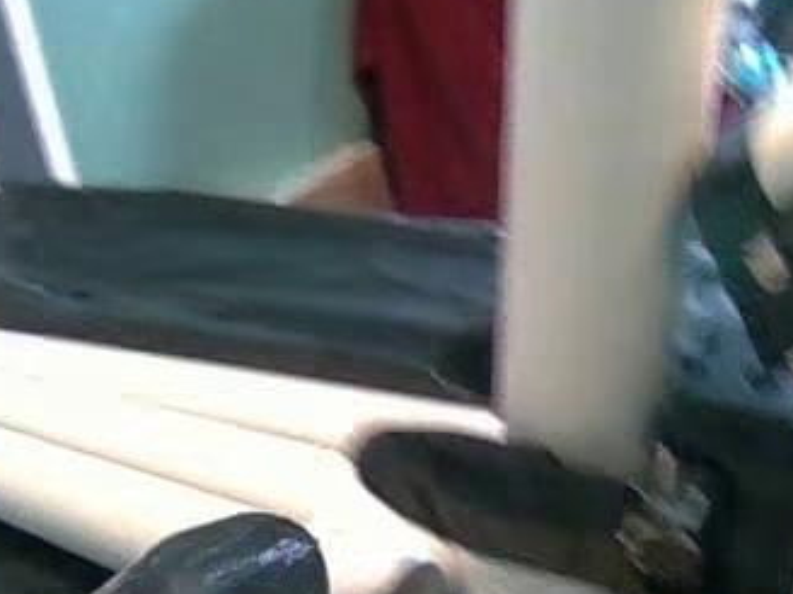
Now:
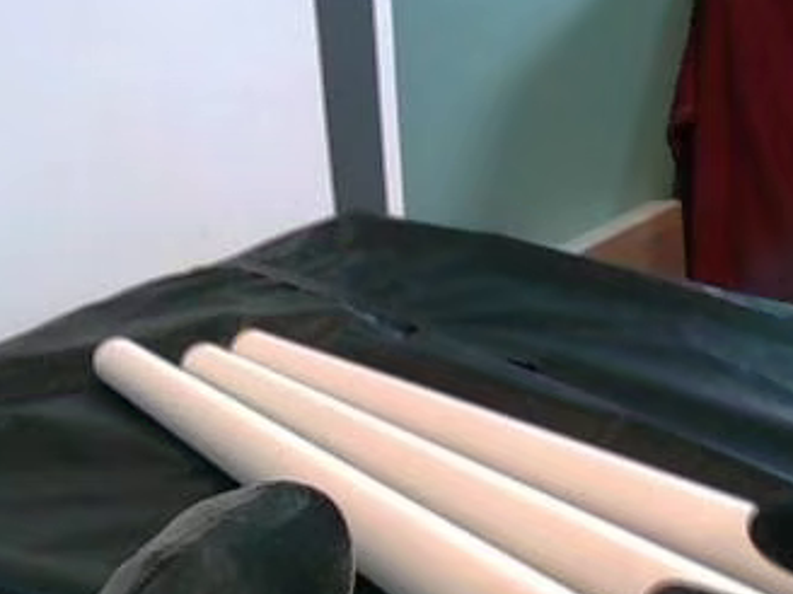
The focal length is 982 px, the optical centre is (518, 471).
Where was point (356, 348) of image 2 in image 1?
[26, 321]
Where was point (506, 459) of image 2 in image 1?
[194, 404]
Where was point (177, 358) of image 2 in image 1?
out of view
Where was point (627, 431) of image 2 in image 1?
[323, 361]
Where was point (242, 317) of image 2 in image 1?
out of view
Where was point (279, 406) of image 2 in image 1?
out of view
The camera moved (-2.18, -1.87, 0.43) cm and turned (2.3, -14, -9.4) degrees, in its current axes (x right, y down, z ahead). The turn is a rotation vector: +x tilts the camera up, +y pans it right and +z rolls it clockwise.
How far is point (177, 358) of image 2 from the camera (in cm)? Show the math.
In image 1: out of view, so can't triangulate
Depth ≈ 57.6 cm
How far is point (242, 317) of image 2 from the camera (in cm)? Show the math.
In image 1: out of view, so can't triangulate
Depth ≈ 63.4 cm
